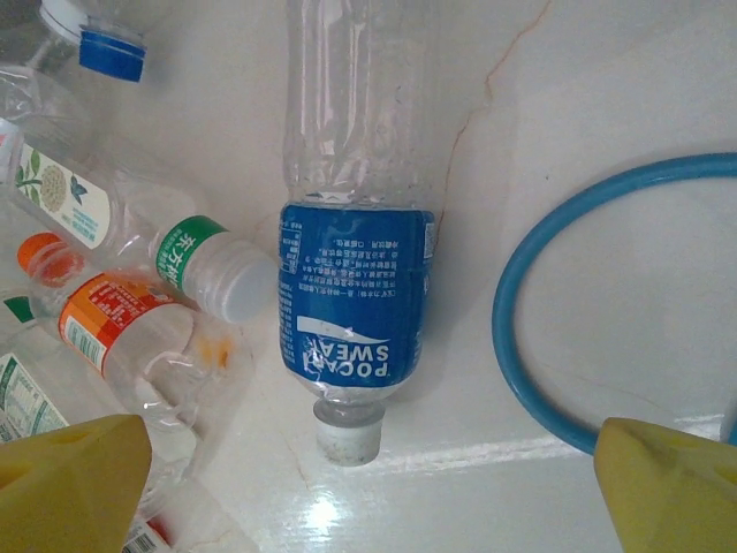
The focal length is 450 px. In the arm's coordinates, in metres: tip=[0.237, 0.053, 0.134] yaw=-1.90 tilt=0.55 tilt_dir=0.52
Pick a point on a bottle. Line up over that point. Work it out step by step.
Bottle: pixel (357, 298)
Where the gripper would land: (483, 324)
Gap right in the image ~ -0.034 m
Gap up in the image ~ 0.017 m
Image right, in the arm's axes = (cos(yaw), sin(yaw)) = (cos(-1.90), sin(-1.90)) = (-0.323, -0.946)
Image up, in the arm's axes = (-sin(yaw), cos(yaw)) = (0.946, -0.323)
Move = gap right * image right + gap up * image up = -0.034 * (-0.323, -0.946) + 0.017 * (0.946, -0.323) = (0.027, 0.027) m
New position = tip + move = (0.237, 0.053) + (0.027, 0.027) = (0.264, 0.080) m
Distance to move = sqrt(0.027**2 + 0.027**2) = 0.038 m
Lined up before moving (within 0.02 m)? 0.038 >= 0.02, so no
